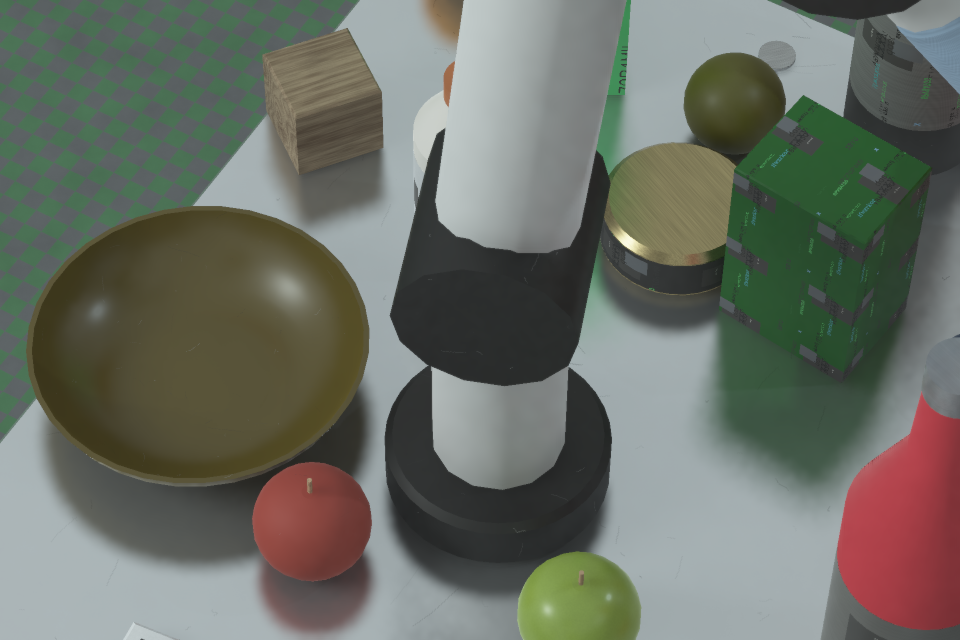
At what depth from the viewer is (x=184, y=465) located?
167.4 centimetres

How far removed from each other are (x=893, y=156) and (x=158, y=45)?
1.509 m

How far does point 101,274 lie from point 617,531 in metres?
0.310

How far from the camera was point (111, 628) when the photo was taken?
1.626 m

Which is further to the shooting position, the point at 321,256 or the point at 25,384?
the point at 25,384

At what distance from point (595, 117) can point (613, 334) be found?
0.332 m

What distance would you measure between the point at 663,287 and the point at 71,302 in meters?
0.317

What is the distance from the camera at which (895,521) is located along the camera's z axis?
1416 millimetres

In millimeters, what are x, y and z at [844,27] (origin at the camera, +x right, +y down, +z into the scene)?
(347, -279, 3078)

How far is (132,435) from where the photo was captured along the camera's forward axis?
1689mm

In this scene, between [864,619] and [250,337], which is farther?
[250,337]

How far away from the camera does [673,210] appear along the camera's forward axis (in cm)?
174.2

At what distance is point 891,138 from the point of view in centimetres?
178.1

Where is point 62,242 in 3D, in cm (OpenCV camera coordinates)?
(-37.7, -7.0, 292.0)

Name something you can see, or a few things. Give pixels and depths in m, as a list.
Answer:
- can (669, 217): 1.739 m
- box (822, 237): 1.639 m

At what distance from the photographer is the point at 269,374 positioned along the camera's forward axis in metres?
1.714

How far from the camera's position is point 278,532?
160.6 cm

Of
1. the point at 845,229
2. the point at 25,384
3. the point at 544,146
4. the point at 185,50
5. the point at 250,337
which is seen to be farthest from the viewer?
the point at 185,50
